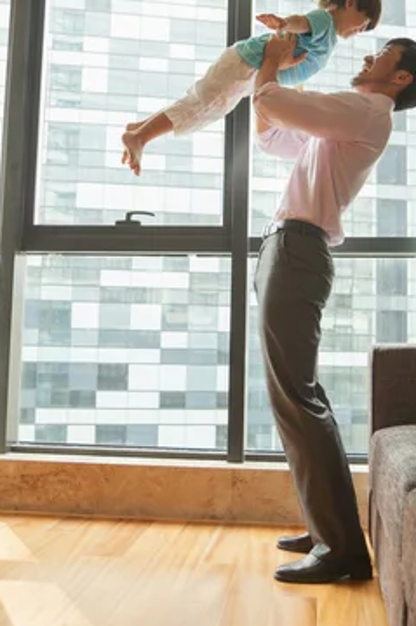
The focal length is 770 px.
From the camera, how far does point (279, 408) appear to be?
86.1 inches

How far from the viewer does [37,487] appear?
296 cm

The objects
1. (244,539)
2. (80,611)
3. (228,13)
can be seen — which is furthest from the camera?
(228,13)

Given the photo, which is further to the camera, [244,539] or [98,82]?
[98,82]

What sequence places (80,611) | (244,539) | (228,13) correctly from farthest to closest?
1. (228,13)
2. (244,539)
3. (80,611)

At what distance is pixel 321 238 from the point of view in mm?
2221

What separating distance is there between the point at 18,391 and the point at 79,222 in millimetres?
726

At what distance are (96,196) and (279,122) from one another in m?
1.28

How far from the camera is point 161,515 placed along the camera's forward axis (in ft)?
9.39

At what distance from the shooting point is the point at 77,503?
2927 mm

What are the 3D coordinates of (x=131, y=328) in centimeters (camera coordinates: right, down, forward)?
(-31, 6, 315)

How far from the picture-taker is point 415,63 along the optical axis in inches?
88.4

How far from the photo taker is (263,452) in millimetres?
3036

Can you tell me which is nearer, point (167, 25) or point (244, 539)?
point (244, 539)

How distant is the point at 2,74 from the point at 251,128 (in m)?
1.08

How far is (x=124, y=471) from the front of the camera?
2901 mm

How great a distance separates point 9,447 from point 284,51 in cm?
191

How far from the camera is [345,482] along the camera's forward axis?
217cm

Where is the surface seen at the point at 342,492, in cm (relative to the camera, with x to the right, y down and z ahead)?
(37, 49, 215)

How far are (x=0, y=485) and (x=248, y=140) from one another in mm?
1611

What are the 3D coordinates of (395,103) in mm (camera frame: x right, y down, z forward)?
(576, -639, 2296)

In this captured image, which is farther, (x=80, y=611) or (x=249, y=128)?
(x=249, y=128)

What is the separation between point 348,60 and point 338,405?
1.37 m
